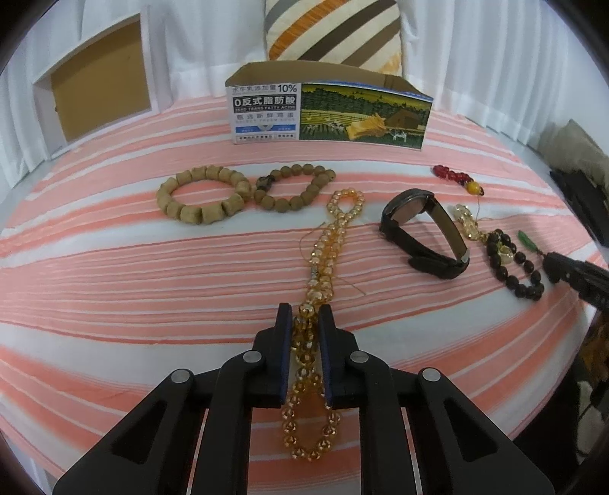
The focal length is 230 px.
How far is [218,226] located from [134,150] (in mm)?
274

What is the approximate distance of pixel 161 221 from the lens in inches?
6.86

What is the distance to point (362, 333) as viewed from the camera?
0.12m

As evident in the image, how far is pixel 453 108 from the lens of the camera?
58.8 centimetres

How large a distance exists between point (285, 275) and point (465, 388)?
13.3 centimetres

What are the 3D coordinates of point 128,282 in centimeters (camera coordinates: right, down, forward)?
(-12.3, 2.2, 13.3)

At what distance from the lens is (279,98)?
0.766 feet

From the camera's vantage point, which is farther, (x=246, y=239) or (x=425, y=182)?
(x=425, y=182)

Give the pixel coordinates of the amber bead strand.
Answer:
[324, 259]

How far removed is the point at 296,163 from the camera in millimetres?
240

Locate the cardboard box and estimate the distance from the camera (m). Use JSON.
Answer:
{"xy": [329, 110], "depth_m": 0.251}

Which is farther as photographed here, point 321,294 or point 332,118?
point 332,118

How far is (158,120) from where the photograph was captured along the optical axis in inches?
15.28

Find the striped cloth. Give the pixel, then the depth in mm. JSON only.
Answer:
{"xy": [114, 289], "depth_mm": 127}

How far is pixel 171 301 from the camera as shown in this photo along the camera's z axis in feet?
0.42

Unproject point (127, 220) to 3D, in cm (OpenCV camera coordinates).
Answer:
(-16.4, -2.9, 17.5)

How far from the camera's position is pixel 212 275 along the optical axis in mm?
142

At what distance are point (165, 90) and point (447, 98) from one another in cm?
87.0

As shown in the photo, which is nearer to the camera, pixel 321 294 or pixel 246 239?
pixel 321 294

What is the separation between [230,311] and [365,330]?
0.08m
